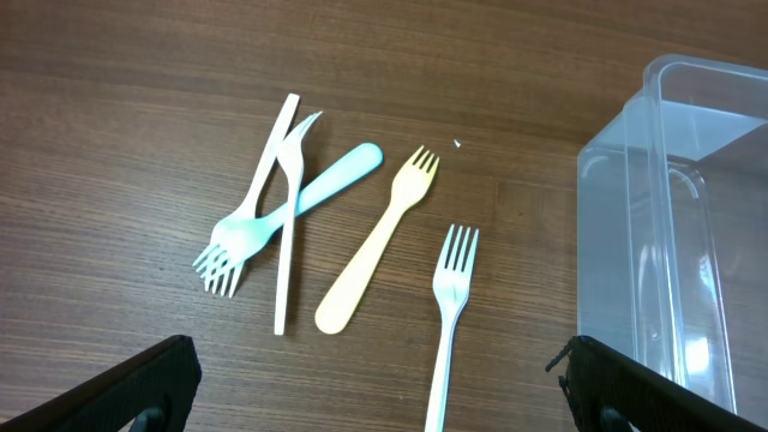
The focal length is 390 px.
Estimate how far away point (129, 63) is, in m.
0.319
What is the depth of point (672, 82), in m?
0.248
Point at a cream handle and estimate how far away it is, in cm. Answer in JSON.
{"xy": [337, 306], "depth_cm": 26.7}
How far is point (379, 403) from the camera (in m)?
0.252
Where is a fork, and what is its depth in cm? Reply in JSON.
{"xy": [412, 181], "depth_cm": 29.9}
